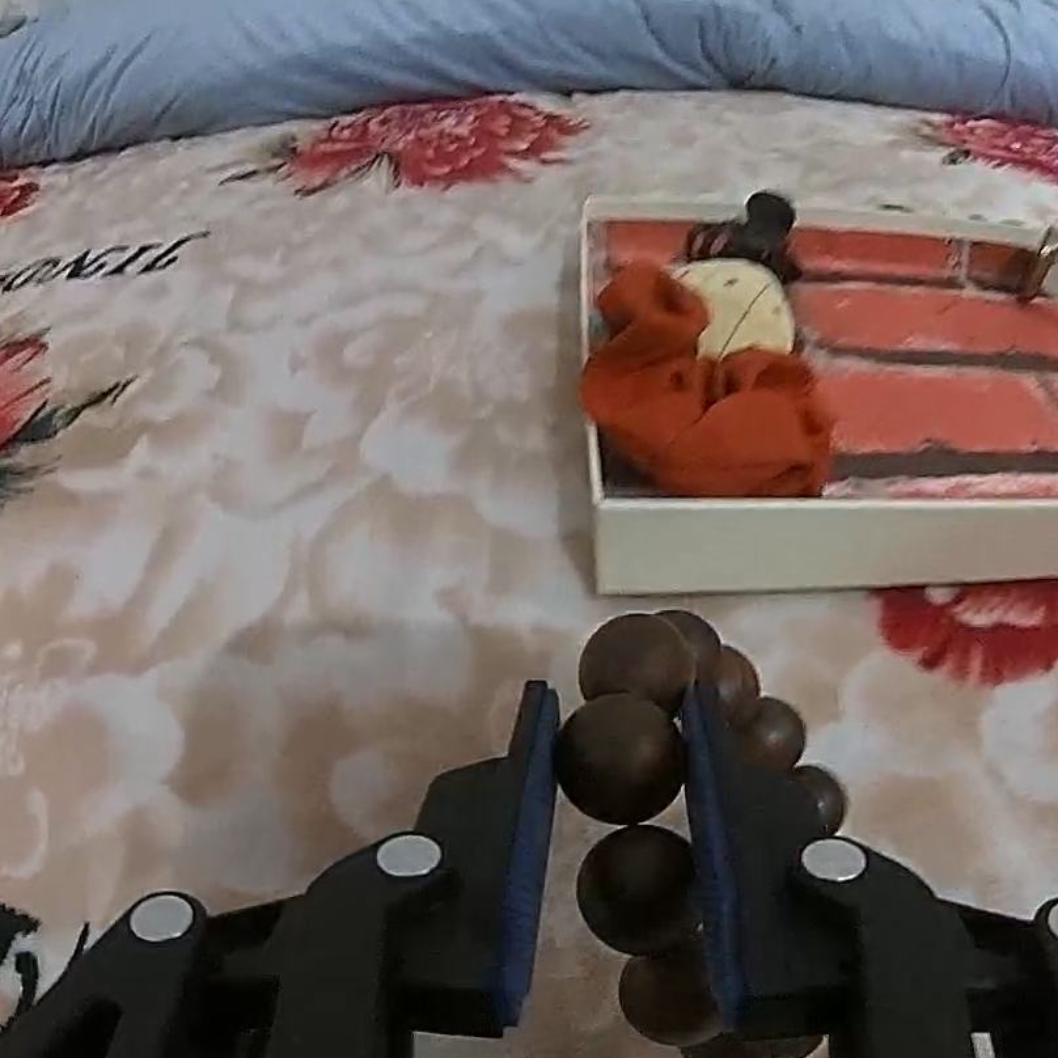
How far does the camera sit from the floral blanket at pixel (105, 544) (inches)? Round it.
10 inches.
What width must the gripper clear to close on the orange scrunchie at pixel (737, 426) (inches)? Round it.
3 inches.
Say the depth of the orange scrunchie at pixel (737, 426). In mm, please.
227 millimeters.
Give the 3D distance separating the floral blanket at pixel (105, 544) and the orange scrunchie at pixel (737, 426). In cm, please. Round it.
22 centimeters.
